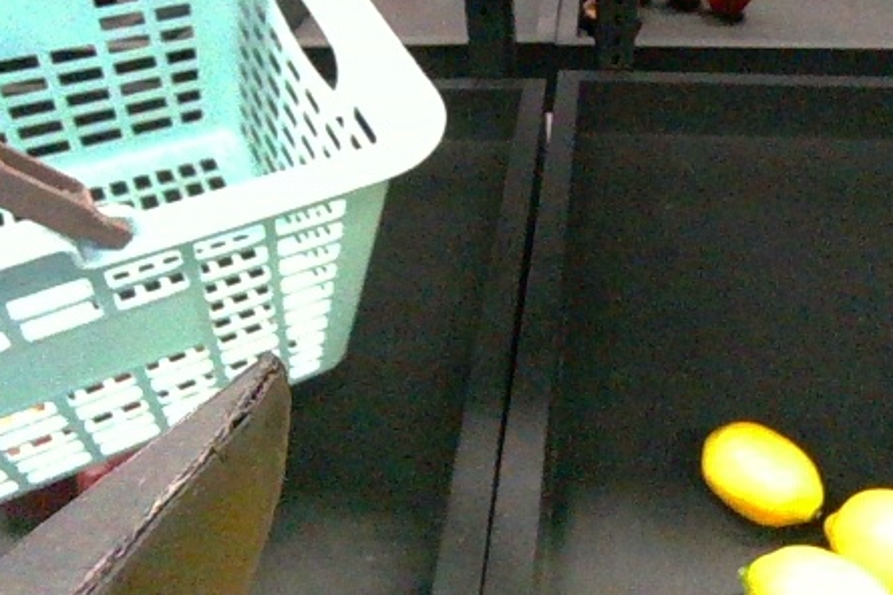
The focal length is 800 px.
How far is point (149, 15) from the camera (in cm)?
49.7
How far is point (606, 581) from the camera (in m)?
0.485
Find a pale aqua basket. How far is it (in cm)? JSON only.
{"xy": [97, 25], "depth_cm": 47.9}
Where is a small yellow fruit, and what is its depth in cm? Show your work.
Location: (759, 471)
Edges: (705, 446), (822, 504)
Size in pixels = sqrt((822 - 705)^2 + (504 - 446)^2) = 131 px
Real size ≈ 8.1 cm
Distance from the camera = focal length * real size / size in pixels = 800 * 8.1 / 131 = 49.5 cm
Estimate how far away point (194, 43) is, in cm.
53.6
